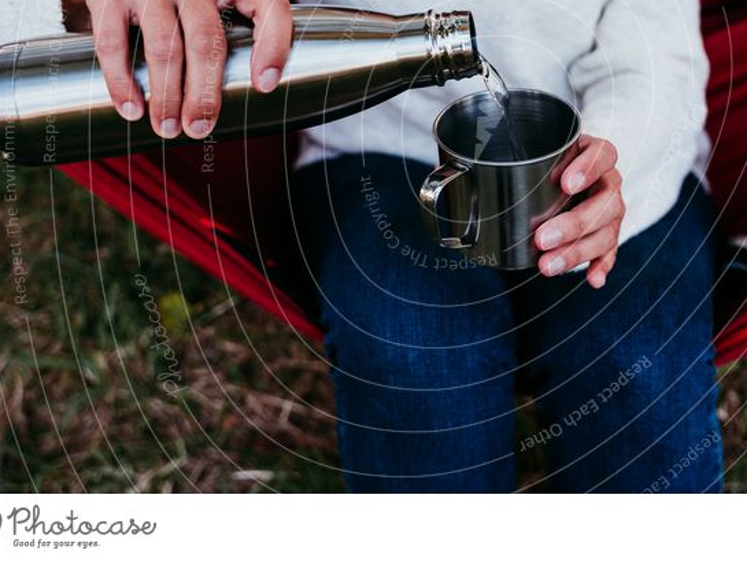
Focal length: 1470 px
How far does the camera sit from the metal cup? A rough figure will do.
73 cm
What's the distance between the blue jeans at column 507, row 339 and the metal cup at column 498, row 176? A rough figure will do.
16 cm
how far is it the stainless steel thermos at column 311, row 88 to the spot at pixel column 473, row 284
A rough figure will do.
17 cm
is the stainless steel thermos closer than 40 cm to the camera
No
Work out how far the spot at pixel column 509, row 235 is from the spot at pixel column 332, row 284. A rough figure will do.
14 cm
